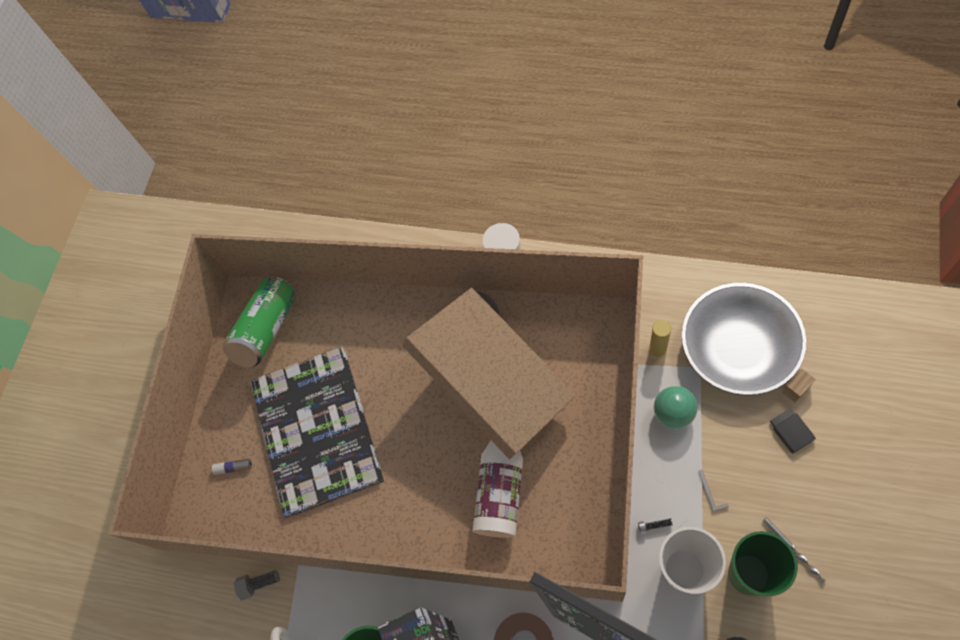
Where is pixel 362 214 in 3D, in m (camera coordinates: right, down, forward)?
(-0.325, -0.292, 2.325)

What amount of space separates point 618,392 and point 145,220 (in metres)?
0.770

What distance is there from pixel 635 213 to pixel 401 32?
0.946 meters

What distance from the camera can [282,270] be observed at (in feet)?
3.936

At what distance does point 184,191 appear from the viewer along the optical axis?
2.433m

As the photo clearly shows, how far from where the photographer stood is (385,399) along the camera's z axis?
44.57 inches

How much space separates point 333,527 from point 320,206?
1.430m

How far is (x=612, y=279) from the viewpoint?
110.0 centimetres

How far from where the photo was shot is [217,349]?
119.4 centimetres

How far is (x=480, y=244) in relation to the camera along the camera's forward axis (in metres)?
1.211

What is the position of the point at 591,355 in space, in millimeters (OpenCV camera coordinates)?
(149, 47, 1119)

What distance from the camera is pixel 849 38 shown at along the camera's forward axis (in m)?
2.349

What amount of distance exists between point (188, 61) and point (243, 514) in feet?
6.425

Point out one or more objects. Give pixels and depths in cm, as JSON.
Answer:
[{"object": "book", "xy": [315, 432], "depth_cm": 111.4}, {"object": "block", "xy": [798, 385], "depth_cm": 104.4}]

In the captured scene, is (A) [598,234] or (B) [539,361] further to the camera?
(A) [598,234]

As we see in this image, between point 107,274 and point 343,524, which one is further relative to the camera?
point 107,274

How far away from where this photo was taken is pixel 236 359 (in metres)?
1.106

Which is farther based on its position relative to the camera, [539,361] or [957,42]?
[957,42]
